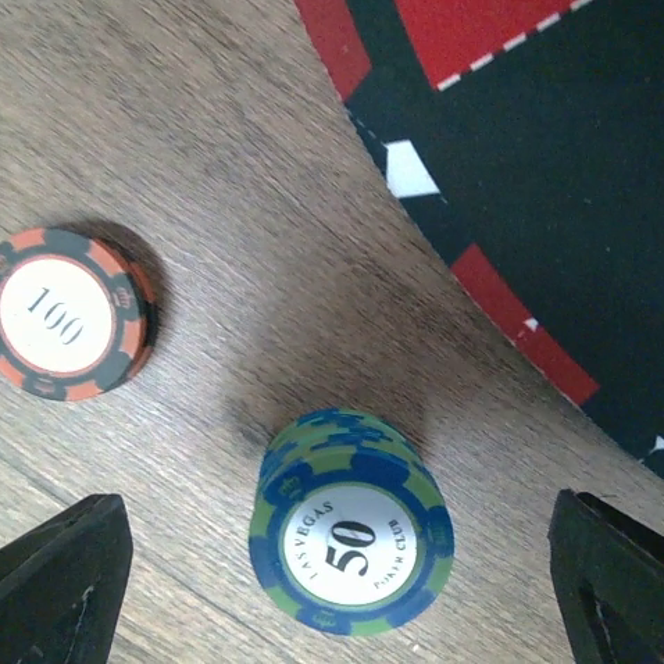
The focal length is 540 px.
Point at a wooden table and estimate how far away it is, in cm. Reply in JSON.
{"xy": [168, 110], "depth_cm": 12.1}
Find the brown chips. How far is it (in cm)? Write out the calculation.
Position in the image: (63, 314)
Edges: (37, 394), (89, 238)
Span in pixels = sqrt((89 - 37)**2 + (394 - 238)**2) = 164 px
Real span ~ 3.9 cm
Distance from the camera = focal length * real span / span in pixels = 540 * 3.9 / 164 = 12.8 cm
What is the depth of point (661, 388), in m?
0.122
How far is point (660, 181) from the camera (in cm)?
11.4
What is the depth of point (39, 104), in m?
0.123
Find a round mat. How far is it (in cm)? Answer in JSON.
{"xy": [611, 206], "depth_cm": 11.6}
